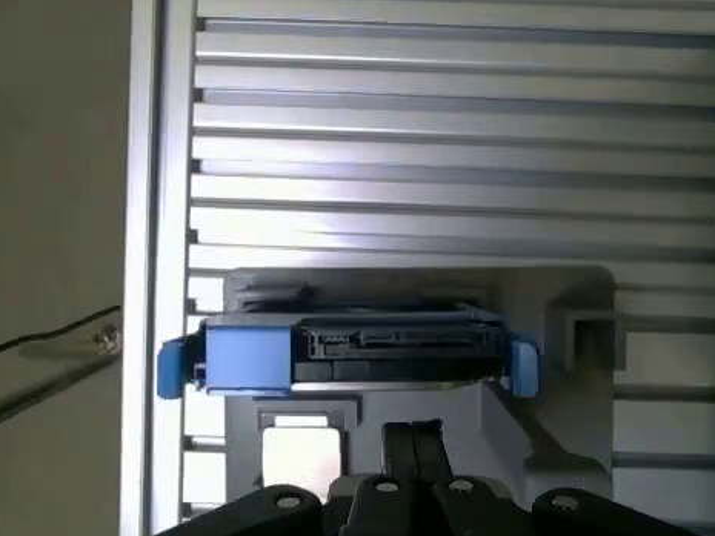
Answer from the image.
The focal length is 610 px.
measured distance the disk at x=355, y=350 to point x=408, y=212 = 6.4 in.
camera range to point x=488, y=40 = 13.2 in.
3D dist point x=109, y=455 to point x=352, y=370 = 45.9 in.
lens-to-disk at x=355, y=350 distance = 7.5 in.
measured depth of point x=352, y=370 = 7.5 in.
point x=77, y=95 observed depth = 46.1 in.
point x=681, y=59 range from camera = 13.1 in.
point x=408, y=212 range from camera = 13.4 in.
